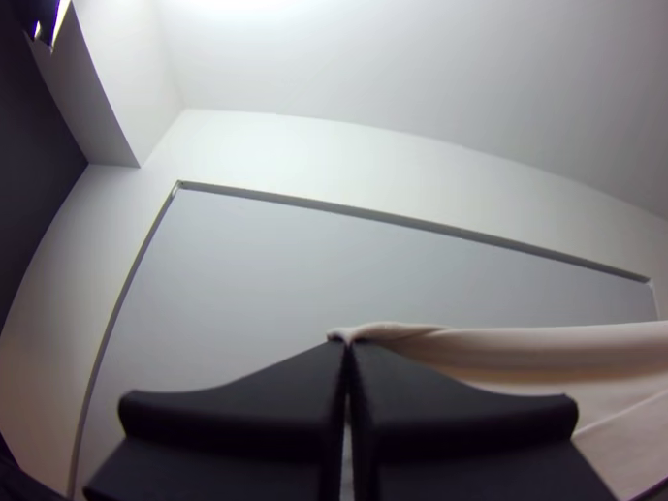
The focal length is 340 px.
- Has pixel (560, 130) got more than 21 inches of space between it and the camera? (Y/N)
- Y
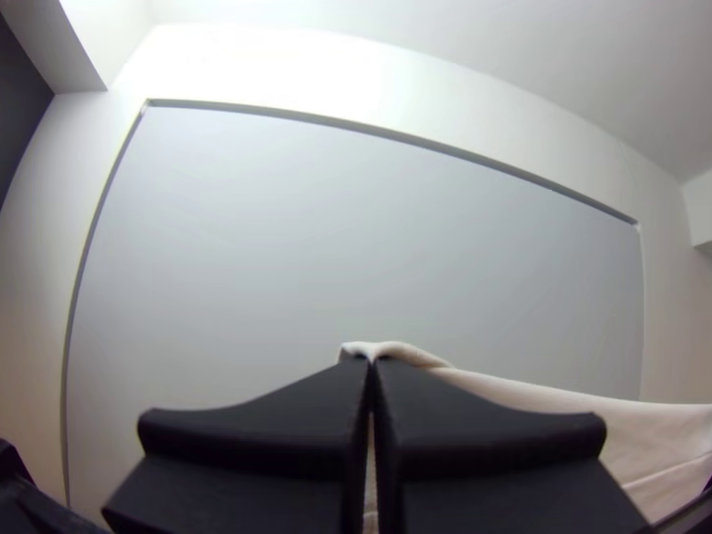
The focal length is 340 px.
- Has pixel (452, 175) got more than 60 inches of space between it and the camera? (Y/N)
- N
